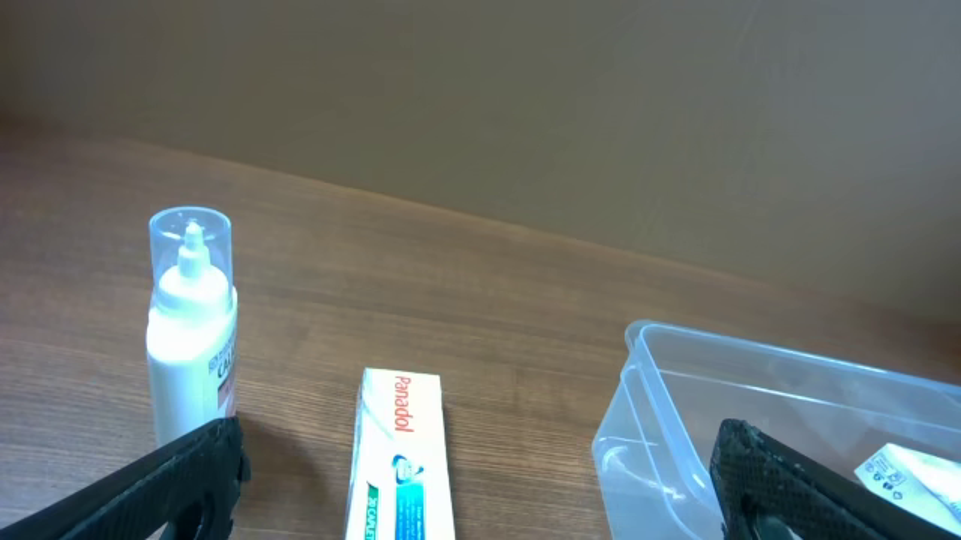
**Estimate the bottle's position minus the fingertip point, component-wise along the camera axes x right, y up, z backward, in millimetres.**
-118, 14, -103

